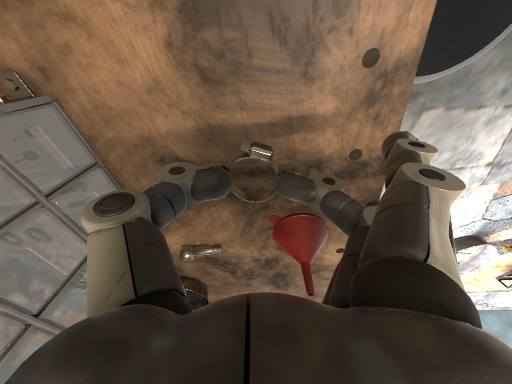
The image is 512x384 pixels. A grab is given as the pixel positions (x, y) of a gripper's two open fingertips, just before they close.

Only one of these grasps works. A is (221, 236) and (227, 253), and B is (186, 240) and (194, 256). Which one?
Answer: B

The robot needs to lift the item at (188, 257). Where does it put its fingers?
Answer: [[196, 238], [207, 256]]

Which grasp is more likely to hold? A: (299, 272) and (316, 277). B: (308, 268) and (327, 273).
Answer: A

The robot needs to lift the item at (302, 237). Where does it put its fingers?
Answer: [[293, 275], [320, 270]]

